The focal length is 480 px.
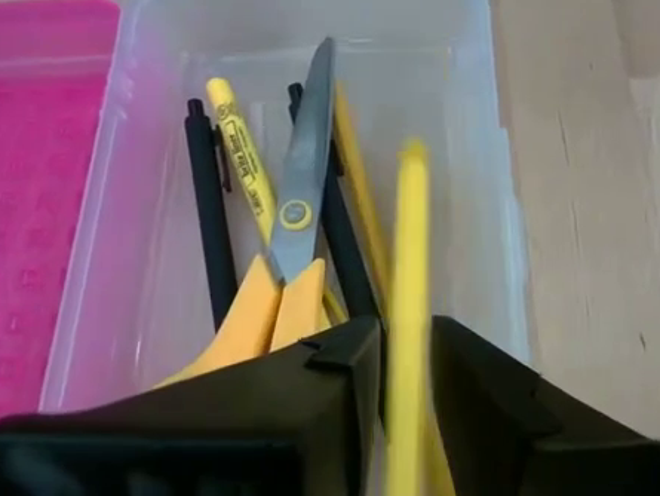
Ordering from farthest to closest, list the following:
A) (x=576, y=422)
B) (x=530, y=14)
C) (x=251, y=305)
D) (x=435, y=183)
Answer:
(x=530, y=14) → (x=435, y=183) → (x=251, y=305) → (x=576, y=422)

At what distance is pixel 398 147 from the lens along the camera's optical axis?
7.36 inches

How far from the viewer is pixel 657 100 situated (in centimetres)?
18.0

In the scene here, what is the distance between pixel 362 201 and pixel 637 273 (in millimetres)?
99

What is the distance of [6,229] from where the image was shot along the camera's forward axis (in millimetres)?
202

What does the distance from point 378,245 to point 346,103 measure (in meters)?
0.062

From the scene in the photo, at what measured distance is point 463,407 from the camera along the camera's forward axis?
0.079m

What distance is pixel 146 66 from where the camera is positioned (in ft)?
0.618

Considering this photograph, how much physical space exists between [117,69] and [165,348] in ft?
0.330

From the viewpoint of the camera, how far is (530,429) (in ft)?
0.192

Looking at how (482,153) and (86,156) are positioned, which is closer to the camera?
(482,153)

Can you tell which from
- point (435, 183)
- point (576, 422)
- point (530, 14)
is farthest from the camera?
point (530, 14)

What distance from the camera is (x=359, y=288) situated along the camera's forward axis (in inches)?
6.35

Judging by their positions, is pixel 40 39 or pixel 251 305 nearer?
pixel 251 305

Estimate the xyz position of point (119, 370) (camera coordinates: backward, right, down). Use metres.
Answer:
(-0.163, -0.070, 0.041)

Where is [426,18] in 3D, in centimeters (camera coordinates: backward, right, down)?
(-18.4, 3.7, -8.8)

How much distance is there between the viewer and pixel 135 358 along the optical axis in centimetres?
17.2

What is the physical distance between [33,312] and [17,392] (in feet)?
0.097

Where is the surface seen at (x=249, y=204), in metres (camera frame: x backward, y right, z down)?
(-0.180, -0.029, -0.016)

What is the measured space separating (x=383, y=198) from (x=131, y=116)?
97 mm

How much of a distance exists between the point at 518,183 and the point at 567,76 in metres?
0.053

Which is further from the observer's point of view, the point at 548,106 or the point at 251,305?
the point at 548,106

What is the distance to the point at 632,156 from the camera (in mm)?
174
